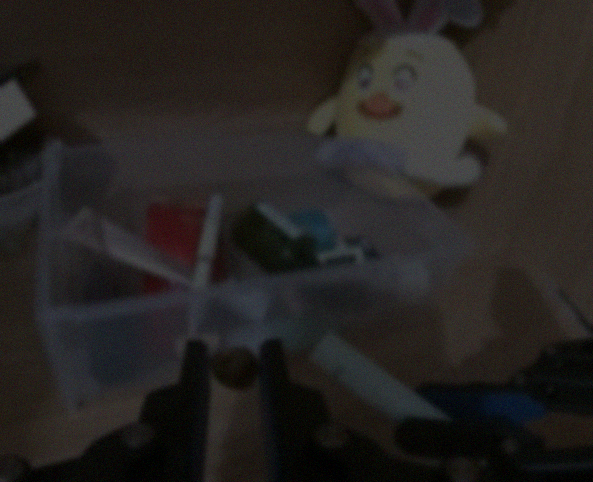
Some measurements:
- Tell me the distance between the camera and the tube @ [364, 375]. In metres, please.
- The tube @ [364, 375] has a depth from the camera of 0.167 m.
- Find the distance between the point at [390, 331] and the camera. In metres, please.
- Relative to the camera, the point at [390, 331] sits at a depth of 0.291 m.
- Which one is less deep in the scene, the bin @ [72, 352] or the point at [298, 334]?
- Out of the bin @ [72, 352] and the point at [298, 334], closest to the camera is the bin @ [72, 352].
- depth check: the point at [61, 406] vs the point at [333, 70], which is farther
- Of the point at [61, 406] and the point at [333, 70], the one with the larger depth is the point at [333, 70].
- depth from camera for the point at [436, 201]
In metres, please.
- The camera depth at the point at [436, 201] is 0.472 m.
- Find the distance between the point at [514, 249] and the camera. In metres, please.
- The camera depth at the point at [514, 249] is 0.424 m.
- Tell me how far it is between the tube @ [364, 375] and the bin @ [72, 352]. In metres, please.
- The real-world distance between the tube @ [364, 375] and the bin @ [72, 352] is approximately 0.127 m.
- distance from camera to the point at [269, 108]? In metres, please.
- From where the picture was taken, the point at [269, 108] is about 0.445 m away.
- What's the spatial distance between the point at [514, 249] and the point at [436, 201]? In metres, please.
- The direct distance between the point at [514, 249] and the point at [436, 201] works out to 0.106 m.
